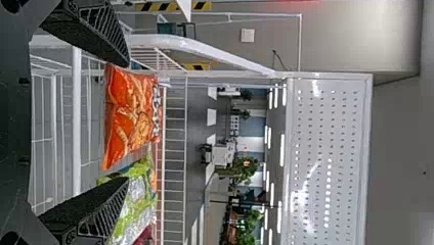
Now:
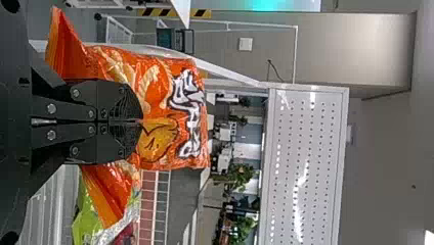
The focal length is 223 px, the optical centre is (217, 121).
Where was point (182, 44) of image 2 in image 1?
hidden
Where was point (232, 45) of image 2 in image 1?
[234, 37]
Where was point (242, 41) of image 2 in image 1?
[243, 32]
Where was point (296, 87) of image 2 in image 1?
[315, 75]
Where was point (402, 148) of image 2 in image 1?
[412, 135]
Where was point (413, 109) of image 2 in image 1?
[422, 95]
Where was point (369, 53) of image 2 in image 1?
[375, 39]
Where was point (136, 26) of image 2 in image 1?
[136, 22]
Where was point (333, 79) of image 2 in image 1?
[338, 67]
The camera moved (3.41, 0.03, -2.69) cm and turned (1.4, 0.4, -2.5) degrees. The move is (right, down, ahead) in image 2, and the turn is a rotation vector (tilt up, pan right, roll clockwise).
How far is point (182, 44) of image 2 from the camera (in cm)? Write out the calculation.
In image 1: hidden, so can't triangulate
Depth ≈ 183.9 cm
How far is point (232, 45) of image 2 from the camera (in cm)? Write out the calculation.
In image 1: (234, 37)
Lens distortion: small
With the camera's turn undone = (234, 37) rotated by (-1.4, -0.4, 2.5) degrees = (236, 44)
Shift in x = 236 - 232 = 4 px, too small to triangulate
Depth ≈ 219.7 cm
